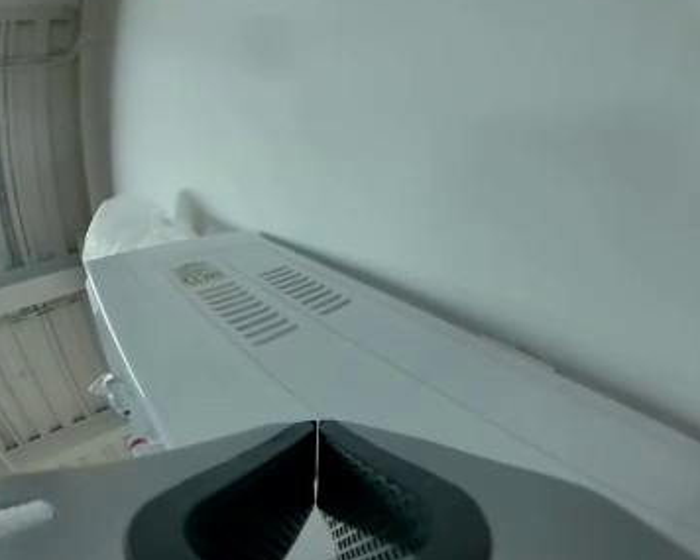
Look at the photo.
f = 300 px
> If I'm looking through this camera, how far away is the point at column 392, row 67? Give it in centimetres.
roughly 28.4 cm
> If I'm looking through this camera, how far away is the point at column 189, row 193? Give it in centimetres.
roughly 64.9 cm
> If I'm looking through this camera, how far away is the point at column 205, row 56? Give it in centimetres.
roughly 48.5 cm
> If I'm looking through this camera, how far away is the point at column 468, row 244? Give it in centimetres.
roughly 28.9 cm
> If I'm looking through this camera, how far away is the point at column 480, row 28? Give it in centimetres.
roughly 22.1 cm
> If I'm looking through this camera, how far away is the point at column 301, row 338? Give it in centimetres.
roughly 25.1 cm
